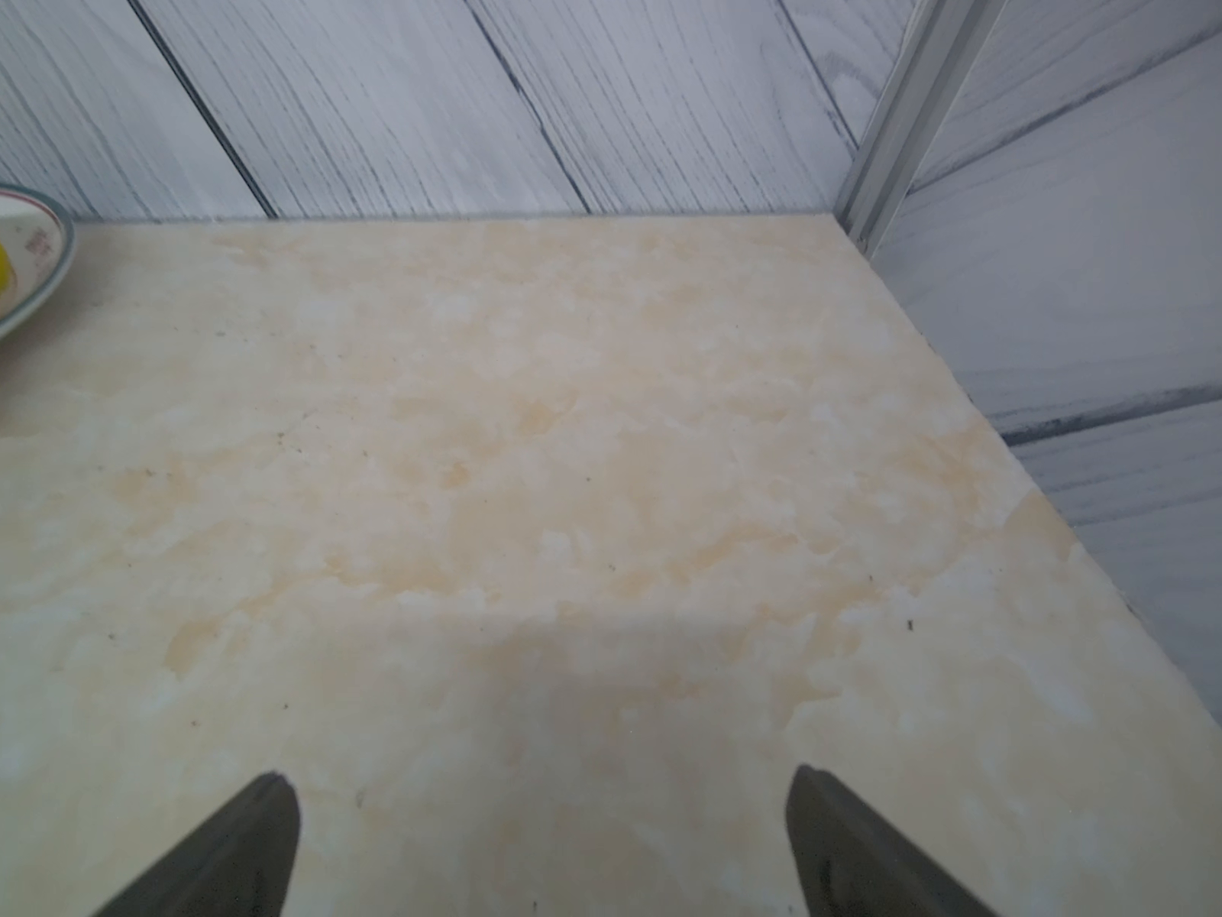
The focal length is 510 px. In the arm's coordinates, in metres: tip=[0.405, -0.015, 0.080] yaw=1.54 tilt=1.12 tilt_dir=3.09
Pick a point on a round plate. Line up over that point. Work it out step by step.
Round plate: at (52, 239)
Where the gripper would land: (557, 818)
Offset right in the image ≈ -0.262 m
Offset up in the image ≈ 0.234 m
Image right, in the arm's axes = (cos(yaw), sin(yaw)) = (cos(1.54), sin(1.54)) = (0.031, 1.000)
Image up, in the arm's axes = (-sin(yaw), cos(yaw)) = (-1.000, 0.031)
Move = offset right · image right + offset up · image up = -0.262 · (0.031, 1.000) + 0.234 · (-1.000, 0.031) = (-0.242, -0.255) m
Goal = tip + move = (0.405, -0.015) + (-0.242, -0.255) = (0.163, -0.270) m
Length of the move = √((-0.242)² + (-0.255)²) = 0.352 m
Already lined up (within 0.02 m)? 0.352 ≥ 0.02, so no
